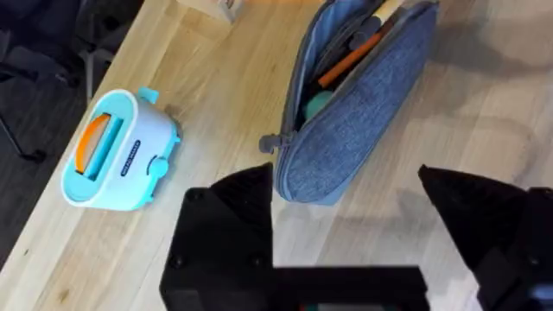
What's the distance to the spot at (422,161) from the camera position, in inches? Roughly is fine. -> The depth is 13 inches.
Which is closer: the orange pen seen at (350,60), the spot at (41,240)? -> Should be the orange pen seen at (350,60).
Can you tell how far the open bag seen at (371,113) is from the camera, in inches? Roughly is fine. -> The depth is 12 inches.
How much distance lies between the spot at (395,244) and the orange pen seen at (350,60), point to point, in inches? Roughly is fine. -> Just about 8 inches.
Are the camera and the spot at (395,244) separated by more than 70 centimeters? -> no
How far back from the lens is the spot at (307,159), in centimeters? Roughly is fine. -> Roughly 28 centimeters.
